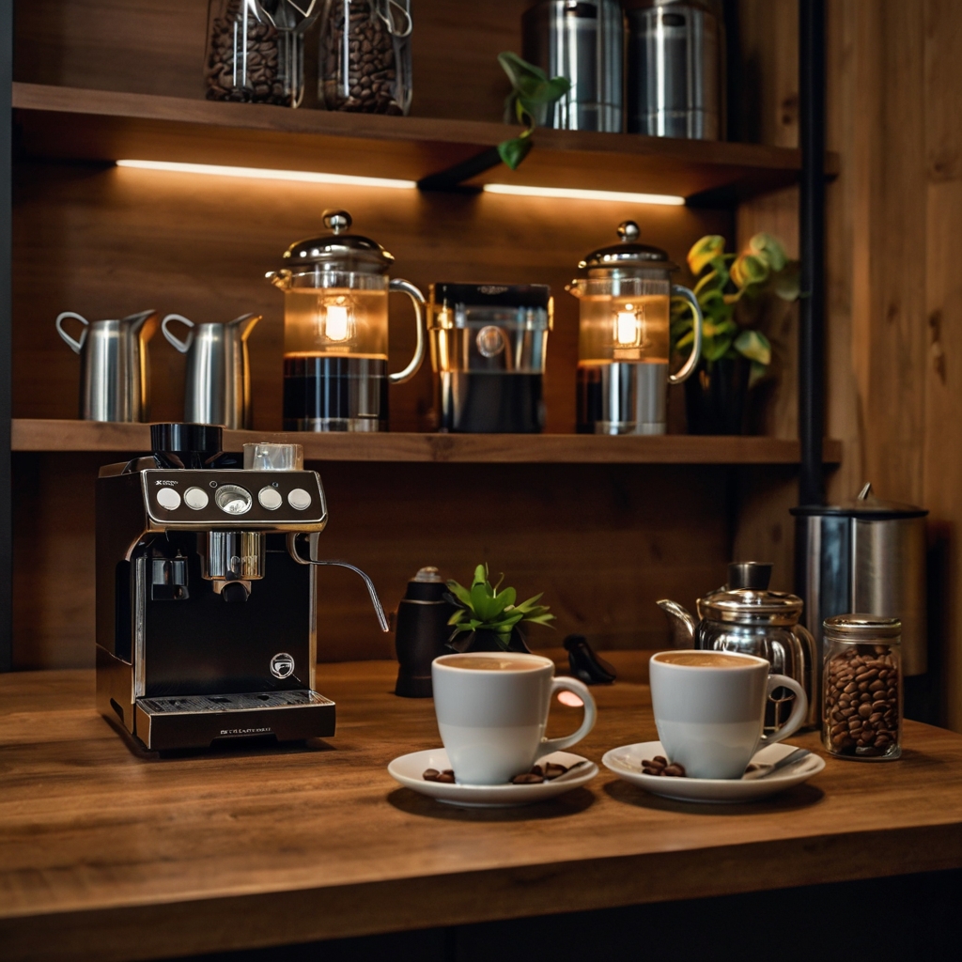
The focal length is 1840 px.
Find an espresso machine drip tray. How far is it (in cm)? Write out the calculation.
Position in the image: (232, 719)
Endpoints: (137, 722), (333, 713)
Size in pixels = √((333 - 137)² + (722 - 713)²) = 196 px
Physical size ≈ 15.8 cm
Depth = focal length · physical size / size in pixels = 1840 · 15.8 / 196 = 148.3 cm
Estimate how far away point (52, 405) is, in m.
1.894
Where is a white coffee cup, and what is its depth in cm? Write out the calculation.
Position in the image: (716, 710)
Endpoints: (652, 698), (802, 721)
Size in pixels = √((802 - 652)² + (721 - 698)²) = 152 px
Physical size ≈ 11.1 cm
Depth = focal length · physical size / size in pixels = 1840 · 11.1 / 152 = 134.4 cm
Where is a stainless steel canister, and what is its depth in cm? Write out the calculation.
Position in the image: (865, 566)
Endpoints: (820, 507), (926, 669)
Size in pixels = √((926 - 820)² + (669 - 507)²) = 194 px
Physical size ≈ 18.9 cm
Depth = focal length · physical size / size in pixels = 1840 · 18.9 / 194 = 179.3 cm
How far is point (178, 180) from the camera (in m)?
1.949
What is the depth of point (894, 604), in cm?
179.2
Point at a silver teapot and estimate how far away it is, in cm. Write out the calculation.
Position in the image: (758, 639)
Endpoints: (666, 598), (817, 685)
Size in pixels = √((817 - 666)² + (685 - 598)²) = 174 px
Physical size ≈ 14.7 cm
Depth = focal length · physical size / size in pixels = 1840 · 14.7 / 174 = 155.4 cm
